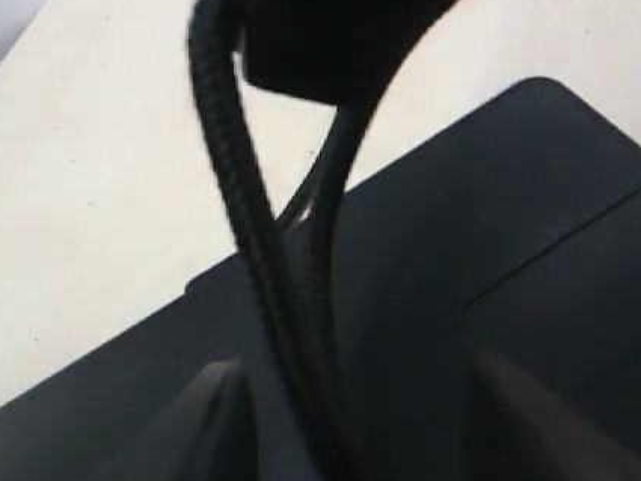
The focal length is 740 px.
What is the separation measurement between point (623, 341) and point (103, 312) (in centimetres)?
21.8

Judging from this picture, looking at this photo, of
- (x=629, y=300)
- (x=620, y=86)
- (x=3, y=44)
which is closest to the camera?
(x=629, y=300)

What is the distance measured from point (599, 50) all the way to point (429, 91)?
0.08 m

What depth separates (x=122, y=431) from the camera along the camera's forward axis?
21.8 cm

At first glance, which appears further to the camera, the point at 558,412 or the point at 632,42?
the point at 632,42

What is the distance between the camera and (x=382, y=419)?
0.653 feet

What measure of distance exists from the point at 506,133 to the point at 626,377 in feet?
0.29

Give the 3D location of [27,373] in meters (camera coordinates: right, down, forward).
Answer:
(-0.122, 0.056, 0.317)

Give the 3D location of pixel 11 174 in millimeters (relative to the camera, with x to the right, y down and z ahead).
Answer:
(-158, -34, 390)

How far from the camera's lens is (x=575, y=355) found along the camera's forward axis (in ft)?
0.64

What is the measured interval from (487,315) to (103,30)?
1.051ft

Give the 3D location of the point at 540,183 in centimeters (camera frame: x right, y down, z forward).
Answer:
(6.7, -1.7, 22.4)

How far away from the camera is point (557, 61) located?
13.08 inches

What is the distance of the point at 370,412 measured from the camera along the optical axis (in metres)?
0.20

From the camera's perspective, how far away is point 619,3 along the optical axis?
34.0cm

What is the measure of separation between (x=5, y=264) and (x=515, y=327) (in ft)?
0.83

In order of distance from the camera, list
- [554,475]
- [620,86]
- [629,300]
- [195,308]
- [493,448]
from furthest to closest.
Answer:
1. [620,86]
2. [195,308]
3. [629,300]
4. [493,448]
5. [554,475]

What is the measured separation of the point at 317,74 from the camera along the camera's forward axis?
114 millimetres

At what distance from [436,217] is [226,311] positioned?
7.1cm

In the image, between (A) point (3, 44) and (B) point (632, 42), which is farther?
(A) point (3, 44)

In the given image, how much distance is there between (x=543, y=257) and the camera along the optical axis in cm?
21.1

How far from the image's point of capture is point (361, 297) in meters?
0.22

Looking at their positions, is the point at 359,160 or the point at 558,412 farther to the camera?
the point at 359,160
